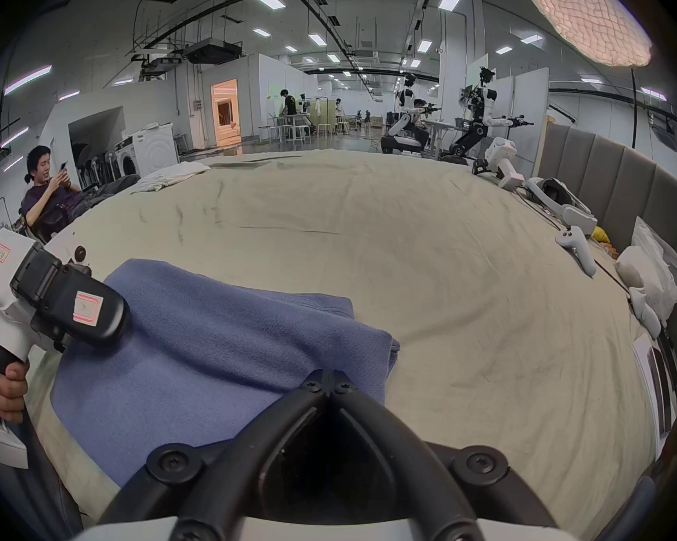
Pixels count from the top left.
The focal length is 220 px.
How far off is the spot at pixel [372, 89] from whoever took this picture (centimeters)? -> 482.6
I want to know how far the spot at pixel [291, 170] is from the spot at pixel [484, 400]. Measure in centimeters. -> 58.3
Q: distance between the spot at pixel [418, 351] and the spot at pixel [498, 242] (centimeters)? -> 24.9
